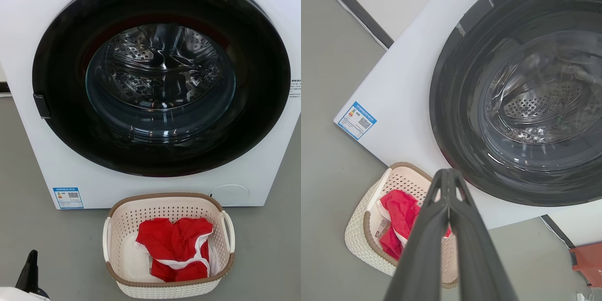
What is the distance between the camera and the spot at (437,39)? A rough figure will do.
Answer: Depth: 40 centimetres.
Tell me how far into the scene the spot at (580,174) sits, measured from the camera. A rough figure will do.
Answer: About 50 centimetres from the camera.
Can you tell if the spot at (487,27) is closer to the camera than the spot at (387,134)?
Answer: yes
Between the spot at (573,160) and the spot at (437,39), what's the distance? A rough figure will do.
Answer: My estimate is 43 centimetres.
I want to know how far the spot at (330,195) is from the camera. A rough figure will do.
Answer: Roughly 50 centimetres.
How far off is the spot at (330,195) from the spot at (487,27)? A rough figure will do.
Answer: Best guess: 50 centimetres.
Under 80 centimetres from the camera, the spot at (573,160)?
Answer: yes
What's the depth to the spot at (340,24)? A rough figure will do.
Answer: Looks like 80 centimetres.
